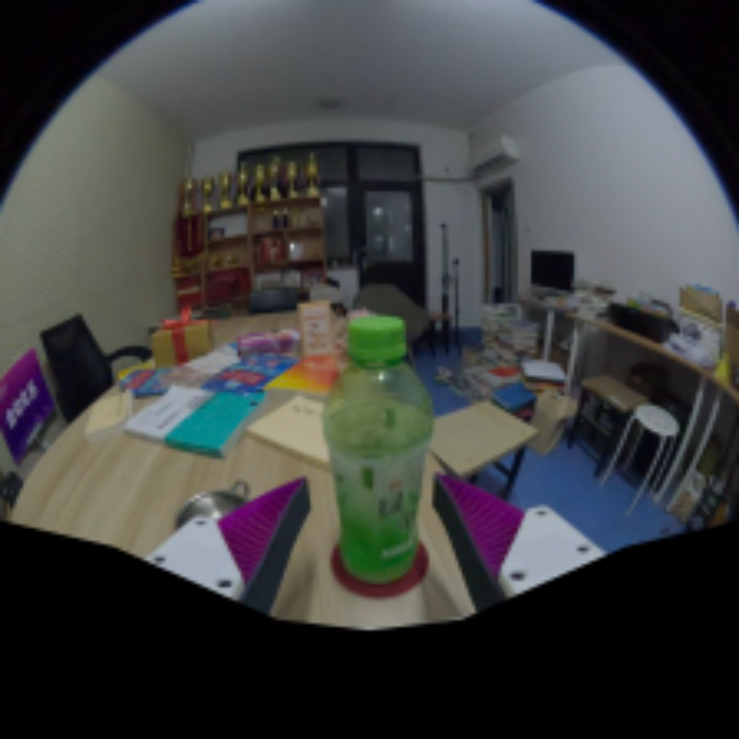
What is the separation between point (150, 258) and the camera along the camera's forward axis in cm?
203.8

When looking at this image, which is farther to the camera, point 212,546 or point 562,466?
point 562,466

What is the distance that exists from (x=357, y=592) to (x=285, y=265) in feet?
10.684

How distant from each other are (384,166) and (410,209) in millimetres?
674

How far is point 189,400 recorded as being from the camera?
49.7cm

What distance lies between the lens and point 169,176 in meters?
1.985

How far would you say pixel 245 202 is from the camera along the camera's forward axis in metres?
2.526

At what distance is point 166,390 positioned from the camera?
552 mm

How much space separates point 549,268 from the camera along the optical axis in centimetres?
213.2

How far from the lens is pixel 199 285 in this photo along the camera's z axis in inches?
108.54

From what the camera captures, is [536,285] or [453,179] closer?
[536,285]

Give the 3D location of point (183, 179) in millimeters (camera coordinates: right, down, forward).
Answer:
(-2294, -2293, 2317)

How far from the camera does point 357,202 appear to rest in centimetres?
307.7

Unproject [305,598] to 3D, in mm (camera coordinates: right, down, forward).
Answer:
(-55, 193, 176)

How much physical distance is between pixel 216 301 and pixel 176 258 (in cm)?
74.9

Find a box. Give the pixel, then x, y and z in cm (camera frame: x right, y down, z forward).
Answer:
(321, 331), at (-13.7, -10.1, 78.7)

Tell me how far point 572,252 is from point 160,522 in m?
2.701

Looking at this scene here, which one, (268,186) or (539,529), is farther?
(268,186)

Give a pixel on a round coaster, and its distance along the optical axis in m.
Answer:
(364, 585), 0.192 m

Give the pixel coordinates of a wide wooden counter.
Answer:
(100, 480)
